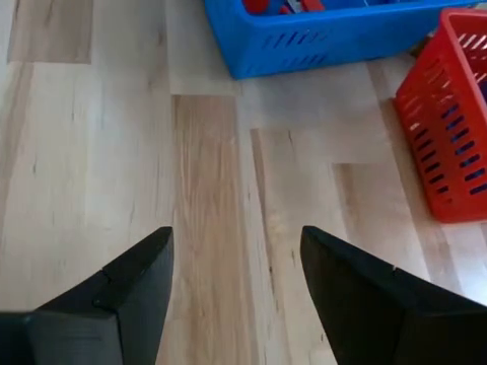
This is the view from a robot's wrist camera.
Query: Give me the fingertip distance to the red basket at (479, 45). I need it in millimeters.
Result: 191 mm.
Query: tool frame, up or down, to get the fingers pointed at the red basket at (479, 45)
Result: Up.
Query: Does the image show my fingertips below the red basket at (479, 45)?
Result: Yes.
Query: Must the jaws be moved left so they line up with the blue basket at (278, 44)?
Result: No.
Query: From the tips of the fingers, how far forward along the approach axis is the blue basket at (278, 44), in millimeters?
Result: 90 mm.
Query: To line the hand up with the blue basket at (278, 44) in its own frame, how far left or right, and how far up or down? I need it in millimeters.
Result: Right by 24 mm, up by 64 mm.
